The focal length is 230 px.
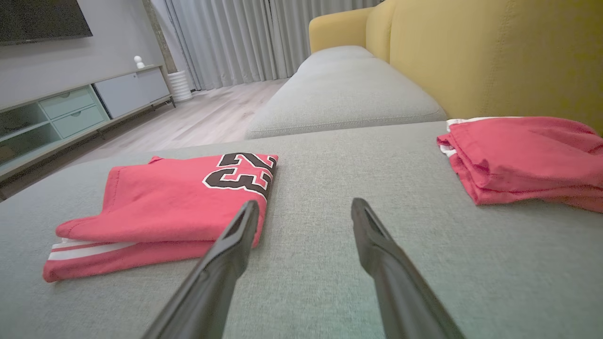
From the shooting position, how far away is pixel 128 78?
7.231 ft

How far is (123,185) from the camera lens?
26.7 centimetres

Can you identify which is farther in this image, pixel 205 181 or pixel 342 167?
pixel 342 167

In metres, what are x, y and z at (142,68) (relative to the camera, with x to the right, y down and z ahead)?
(-1.670, -1.257, 2.363)

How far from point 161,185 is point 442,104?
0.70 meters

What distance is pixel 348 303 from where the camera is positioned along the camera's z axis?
6.32 inches

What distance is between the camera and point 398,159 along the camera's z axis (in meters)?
0.29

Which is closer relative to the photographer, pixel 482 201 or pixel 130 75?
pixel 482 201

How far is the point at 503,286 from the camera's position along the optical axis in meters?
0.15

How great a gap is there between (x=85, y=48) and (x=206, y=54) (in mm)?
1651

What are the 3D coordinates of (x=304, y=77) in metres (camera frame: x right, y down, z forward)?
(0.009, -0.488, 1.016)

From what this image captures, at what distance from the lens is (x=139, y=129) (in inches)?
87.92

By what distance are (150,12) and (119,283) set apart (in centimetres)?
367.1

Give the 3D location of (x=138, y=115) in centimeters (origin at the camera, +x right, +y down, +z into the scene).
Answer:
(-199.4, -88.6, 277.7)

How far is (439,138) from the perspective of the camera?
0.32m

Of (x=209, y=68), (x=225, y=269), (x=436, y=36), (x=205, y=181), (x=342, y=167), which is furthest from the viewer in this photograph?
(x=209, y=68)

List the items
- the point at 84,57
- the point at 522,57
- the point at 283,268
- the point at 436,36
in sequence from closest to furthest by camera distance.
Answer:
the point at 283,268 → the point at 522,57 → the point at 436,36 → the point at 84,57

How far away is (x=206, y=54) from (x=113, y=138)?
2.10 meters

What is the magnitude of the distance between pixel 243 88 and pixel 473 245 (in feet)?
11.61

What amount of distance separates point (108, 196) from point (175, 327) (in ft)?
0.96

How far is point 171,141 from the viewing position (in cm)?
175.5

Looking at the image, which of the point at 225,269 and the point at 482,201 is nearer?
the point at 225,269

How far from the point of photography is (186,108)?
2.71 metres
